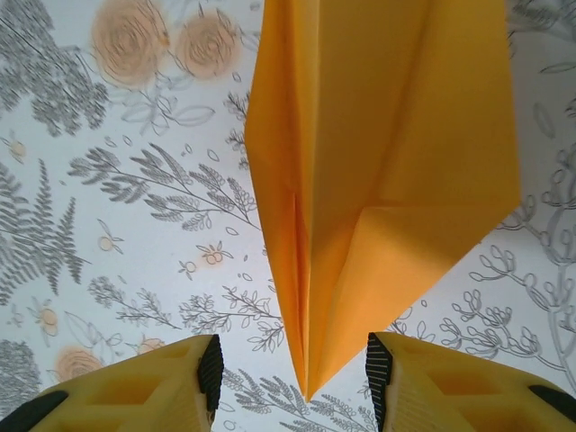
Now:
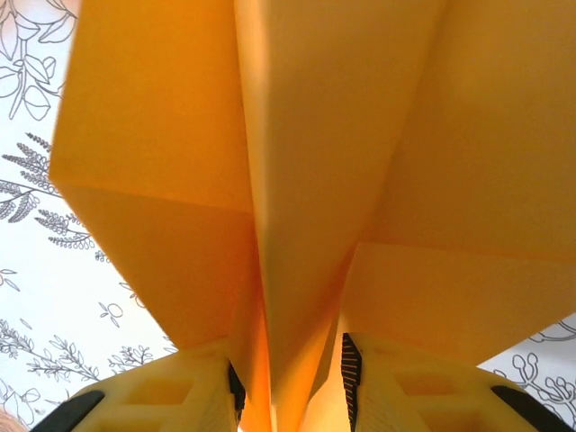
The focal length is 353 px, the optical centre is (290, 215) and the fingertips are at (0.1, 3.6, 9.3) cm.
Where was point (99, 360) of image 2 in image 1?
[172, 307]
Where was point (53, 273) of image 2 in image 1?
[150, 239]
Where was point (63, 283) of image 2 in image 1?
[155, 247]
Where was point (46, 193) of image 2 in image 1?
[155, 182]
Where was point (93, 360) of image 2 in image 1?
[167, 308]
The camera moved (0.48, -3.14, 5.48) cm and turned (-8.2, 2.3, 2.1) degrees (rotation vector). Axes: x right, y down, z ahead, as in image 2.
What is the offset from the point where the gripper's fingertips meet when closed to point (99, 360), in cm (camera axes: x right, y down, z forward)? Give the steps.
In image 1: (172, 307)
Lens distortion: small
Corrected for the turn = (172, 307) rotated by (8.2, -2.3, -2.1) degrees = (162, 260)
Disparity in y = 260 - 360 = -100 px
Pixels from centre = 260 - 215 = 45 px
Depth = (focal length * move down - pixels from centre * move ahead) / disparity = (353 * (-3.14) - 45 * 5.48) / (-100) = (-1108.42 - 246.6) / (-100) = -1355.02 / (-100) = 13.6 cm
Right of the camera ≈ -7.5 cm
Down from the camera ≈ 5.7 cm
From the fingertips = (right, down, depth) - fingertips = (-7.5, 5.7, 13.6) - (0.1, 3.6, 9.3) = (-7.6, 2.1, 4.3) cm
Would closing now pinch that exact spot? no
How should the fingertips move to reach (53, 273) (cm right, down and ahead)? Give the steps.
In image 1: (150, 239)
Lens distortion: small
Corrected for the turn = (150, 239) rotated by (8.2, -2.3, -2.1) degrees = (133, 194)
Disparity in x = 133 - 53 = 80 px
Pixels from centre = 133 - 290 = -157 px
Depth = (focal length * move right - pixels from centre * move ahead) / disparity = (353 * 0.48 - (-157) * 5.48) / 80 = (169.44 - (-860.36)) / 80 = 1029.8 / 80 = 12.9 cm
Right of the camera = (x - centre x) * depth / focal length = (53 - 290) * 12.9 / 353 = -8.7 cm
Down from the camera = (y - centre y) * depth / focal length = (273 - 215) * 12.9 / 353 = 2.1 cm
From the fingertips = (right, down, depth) - fingertips = (-8.7, 2.1, 12.9) - (0.1, 3.6, 9.3) = (-8.8, -1.5, 3.6) cm
Would closing now pinch that exact spot? no
